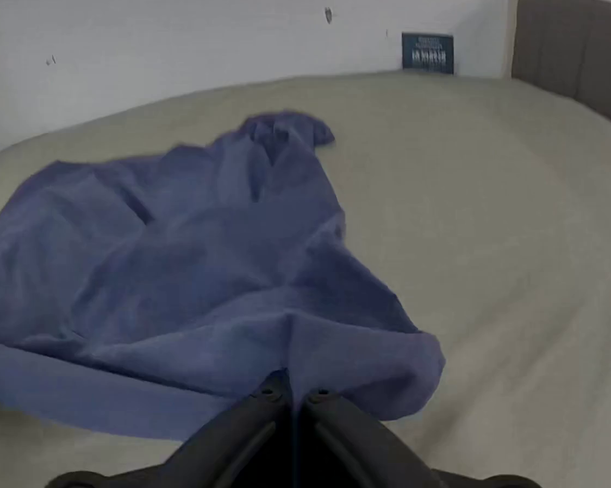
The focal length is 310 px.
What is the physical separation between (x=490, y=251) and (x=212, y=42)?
92.4 centimetres

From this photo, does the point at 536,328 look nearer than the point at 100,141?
Yes

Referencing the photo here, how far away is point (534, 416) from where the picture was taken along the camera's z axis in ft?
0.436

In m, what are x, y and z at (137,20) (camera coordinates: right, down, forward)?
(-0.518, -0.687, 0.693)

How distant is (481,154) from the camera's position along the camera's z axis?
1.149 ft

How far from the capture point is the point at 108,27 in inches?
27.08

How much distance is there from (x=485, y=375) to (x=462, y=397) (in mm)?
22

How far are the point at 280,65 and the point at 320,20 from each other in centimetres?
18.6

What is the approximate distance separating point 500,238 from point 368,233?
0.396ft

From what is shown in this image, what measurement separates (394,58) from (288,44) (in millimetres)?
327

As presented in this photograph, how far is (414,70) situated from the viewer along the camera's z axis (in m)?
0.827

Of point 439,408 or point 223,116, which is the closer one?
point 439,408

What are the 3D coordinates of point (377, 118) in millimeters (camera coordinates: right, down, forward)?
(118, -205, 469)

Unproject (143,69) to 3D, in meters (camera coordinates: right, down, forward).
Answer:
(-0.519, -0.559, 0.800)

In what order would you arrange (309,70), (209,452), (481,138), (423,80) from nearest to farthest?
(209,452) → (481,138) → (423,80) → (309,70)

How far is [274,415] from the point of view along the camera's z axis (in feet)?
0.259

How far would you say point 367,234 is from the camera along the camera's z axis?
0.261 metres

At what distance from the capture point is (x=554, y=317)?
0.176m

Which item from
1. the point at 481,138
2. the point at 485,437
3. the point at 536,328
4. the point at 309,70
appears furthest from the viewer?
the point at 309,70

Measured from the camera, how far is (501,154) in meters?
0.346

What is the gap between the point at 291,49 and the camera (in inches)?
31.52

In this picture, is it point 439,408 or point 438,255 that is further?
point 438,255

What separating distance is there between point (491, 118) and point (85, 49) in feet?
3.857
